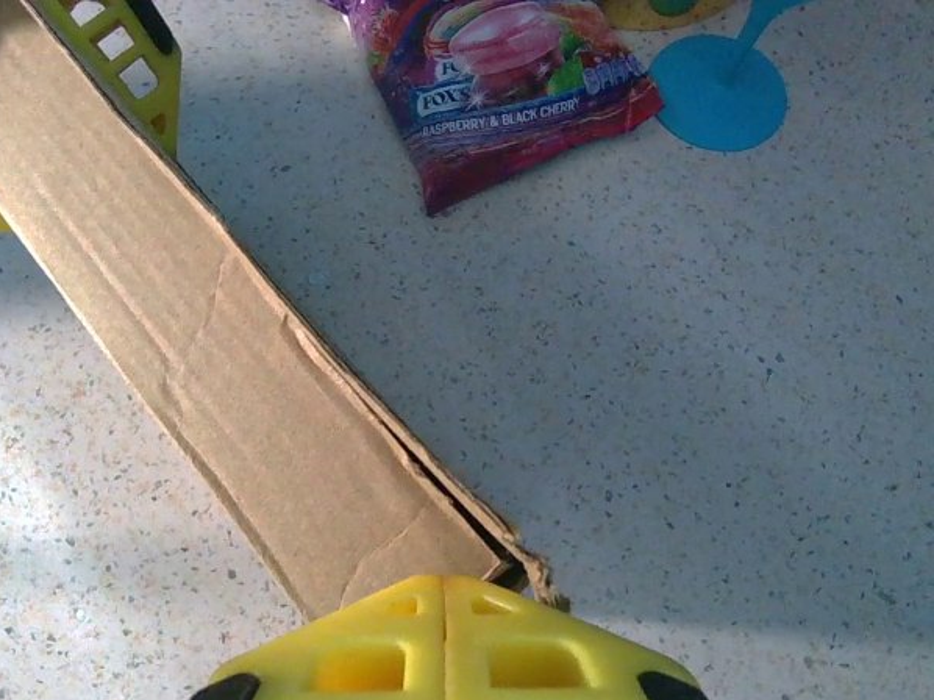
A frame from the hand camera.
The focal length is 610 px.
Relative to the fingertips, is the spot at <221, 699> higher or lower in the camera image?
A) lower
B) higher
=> A
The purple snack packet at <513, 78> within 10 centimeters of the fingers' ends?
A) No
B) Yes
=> A
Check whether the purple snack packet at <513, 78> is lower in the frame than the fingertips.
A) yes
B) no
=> B
